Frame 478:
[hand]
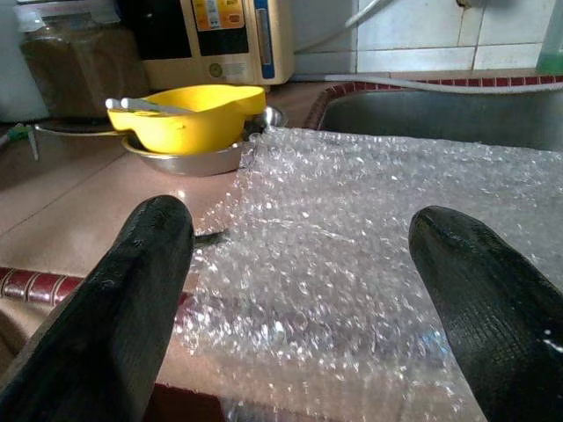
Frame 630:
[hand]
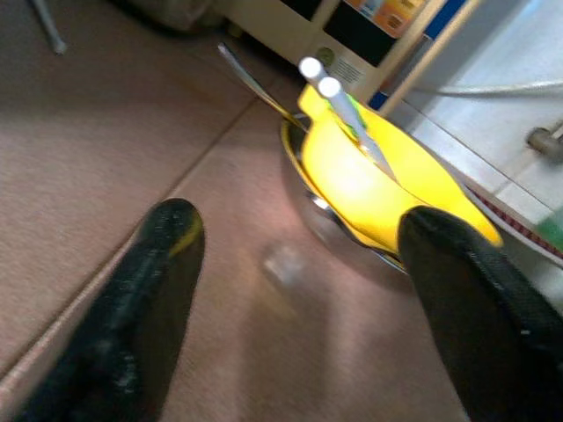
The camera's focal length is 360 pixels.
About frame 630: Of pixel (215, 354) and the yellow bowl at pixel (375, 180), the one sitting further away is the yellow bowl at pixel (375, 180).
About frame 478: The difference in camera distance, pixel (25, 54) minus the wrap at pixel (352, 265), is 11 inches.
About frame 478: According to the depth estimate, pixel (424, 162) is 9 inches from the camera.
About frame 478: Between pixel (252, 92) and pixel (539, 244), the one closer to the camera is pixel (539, 244).
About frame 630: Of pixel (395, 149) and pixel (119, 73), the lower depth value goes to pixel (119, 73).
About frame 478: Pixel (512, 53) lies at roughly 22 inches from the camera.
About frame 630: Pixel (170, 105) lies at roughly 9 inches from the camera.
